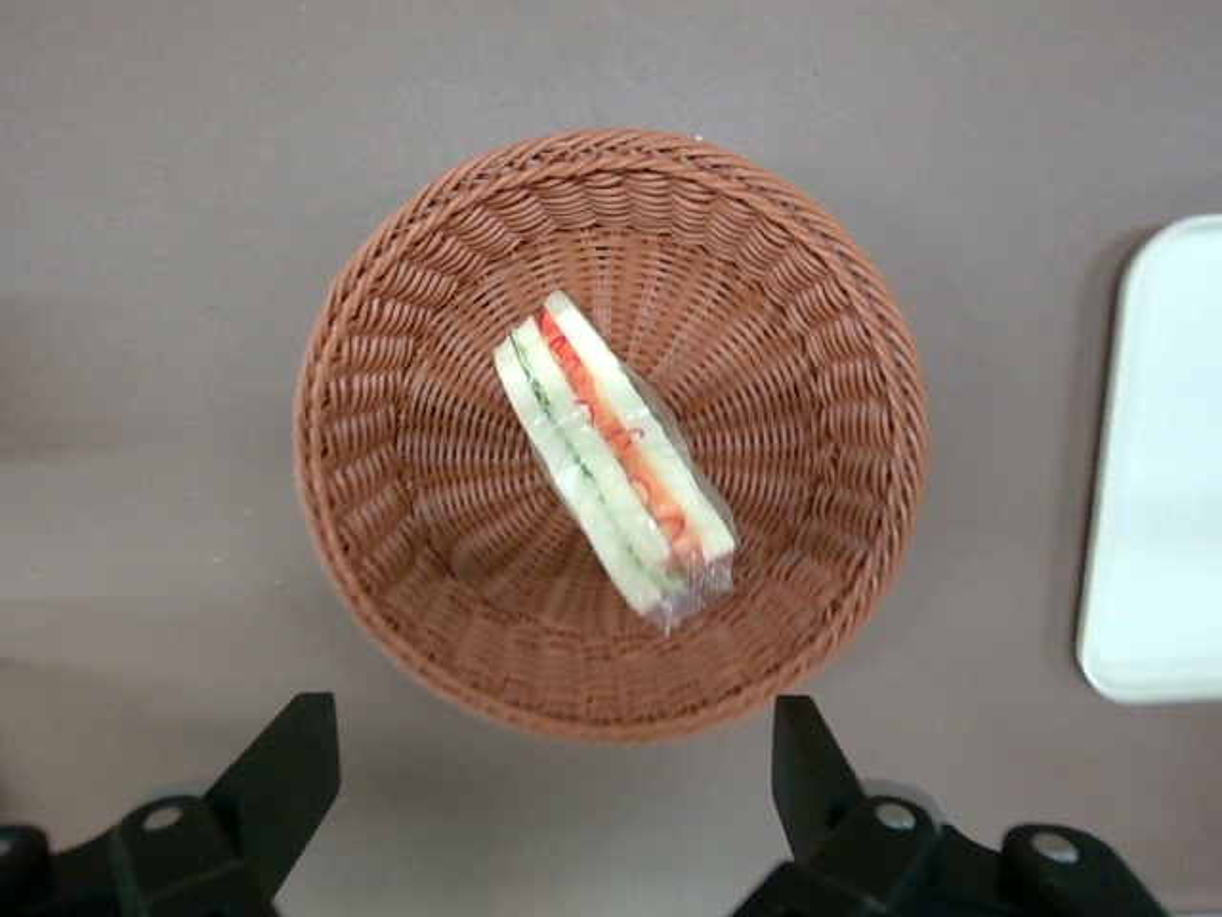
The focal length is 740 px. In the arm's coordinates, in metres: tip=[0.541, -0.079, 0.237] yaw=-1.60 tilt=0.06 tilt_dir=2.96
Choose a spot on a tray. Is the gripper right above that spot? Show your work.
Tray: pixel (1156, 478)
Where the gripper would land: (585, 531)
Offset right in the picture ≈ 0.306 m
Offset up in the picture ≈ -0.010 m (as if seen from straight overhead; perspective puts the point's pixel above the landing spot)
Picture right, in the arm's axes = (cos(yaw), sin(yaw)) = (cos(-1.60), sin(-1.60)) = (-0.029, -1.000)
Picture up, in the arm's axes = (-sin(yaw), cos(yaw)) = (1.000, -0.029)
Move = offset right × picture right + offset up × picture up = 0.306 × (-0.029, -1.000) + (-0.010) × (1.000, -0.029) = (-0.019, -0.306) m
Goal = tip + move = (0.541, -0.079) + (-0.019, -0.306) = (0.522, -0.385) m
Distance to move = √((-0.019)² + (-0.306)²) = 0.307 m
Lined up (within 0.02 m)? 0.307 ≥ 0.02, so no
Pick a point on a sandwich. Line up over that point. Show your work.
Sandwich: pixel (611, 478)
Where the gripper would land: (585, 531)
Offset right in the picture ≈ 0.010 m
Offset up in the picture ≈ 0.018 m
Picture right, in the arm's axes = (cos(yaw), sin(yaw)) = (cos(-1.60), sin(-1.60)) = (-0.029, -1.000)
Picture up, in the arm's axes = (-sin(yaw), cos(yaw)) = (1.000, -0.029)
Move = offset right × picture right + offset up × picture up = 0.010 × (-0.029, -1.000) + 0.018 × (1.000, -0.029) = (0.018, -0.011) m
Goal = tip + move = (0.541, -0.079) + (0.018, -0.011) = (0.559, -0.090) m
Distance to move = √(0.018² + (-0.011)²) = 0.021 m
Already lined up (within 0.02 m)? 0.021 ≥ 0.02, so no
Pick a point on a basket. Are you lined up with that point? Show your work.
Basket: pixel (401, 497)
Where the gripper would land: (585, 531)
Offset right in the picture ≈ -0.101 m
Offset up in the picture ≈ -0.013 m (as if seen from straight overhead; perspective puts the point's pixel above the landing spot)
Picture right, in the arm's axes = (cos(yaw), sin(yaw)) = (cos(-1.60), sin(-1.60)) = (-0.029, -1.000)
Picture up, in the arm's axes = (-sin(yaw), cos(yaw)) = (1.000, -0.029)
Move = offset right × picture right + offset up × picture up = -0.101 × (-0.029, -1.000) + (-0.013) × (1.000, -0.029) = (-0.010, 0.101) m
Goal = tip + move = (0.541, -0.079) + (-0.010, 0.101) = (0.531, 0.022) m
Distance to move = √((-0.010)² + 0.101²) = 0.101 m
Lined up (within 0.02 m)? 0.101 ≥ 0.02, so no
